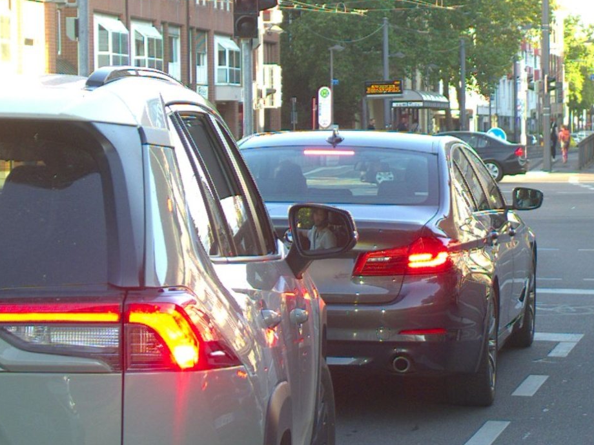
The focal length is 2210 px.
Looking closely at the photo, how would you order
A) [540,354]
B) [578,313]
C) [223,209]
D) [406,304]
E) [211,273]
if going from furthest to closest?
[578,313] > [540,354] > [406,304] > [223,209] > [211,273]

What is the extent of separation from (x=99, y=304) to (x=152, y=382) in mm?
184

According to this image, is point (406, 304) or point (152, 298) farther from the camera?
point (406, 304)

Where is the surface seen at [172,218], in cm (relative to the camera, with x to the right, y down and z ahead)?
(-26, -1, 468)

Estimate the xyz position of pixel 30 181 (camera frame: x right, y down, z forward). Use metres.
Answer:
(-0.54, -0.08, 4.53)

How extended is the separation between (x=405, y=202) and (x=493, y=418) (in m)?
1.33

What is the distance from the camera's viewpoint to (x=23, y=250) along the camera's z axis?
4.79m

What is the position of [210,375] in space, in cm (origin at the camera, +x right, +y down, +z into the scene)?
(-18, 31, 448)

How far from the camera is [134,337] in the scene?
4.29m

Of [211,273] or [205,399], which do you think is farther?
[211,273]

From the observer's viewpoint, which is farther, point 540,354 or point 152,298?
point 540,354

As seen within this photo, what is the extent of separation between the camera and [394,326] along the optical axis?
1092 centimetres

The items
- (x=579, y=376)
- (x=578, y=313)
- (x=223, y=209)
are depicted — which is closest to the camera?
(x=223, y=209)

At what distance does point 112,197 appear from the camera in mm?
4543

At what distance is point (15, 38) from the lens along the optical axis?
74.8 meters

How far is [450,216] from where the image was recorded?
11062 millimetres

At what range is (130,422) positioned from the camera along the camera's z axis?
4308 mm

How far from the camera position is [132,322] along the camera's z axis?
4386mm

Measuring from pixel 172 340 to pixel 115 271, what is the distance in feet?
0.60

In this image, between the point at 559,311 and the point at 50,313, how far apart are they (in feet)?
44.7

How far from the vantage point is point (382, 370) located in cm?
1092

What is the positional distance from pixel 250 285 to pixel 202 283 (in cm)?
80

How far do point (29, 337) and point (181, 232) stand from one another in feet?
1.49
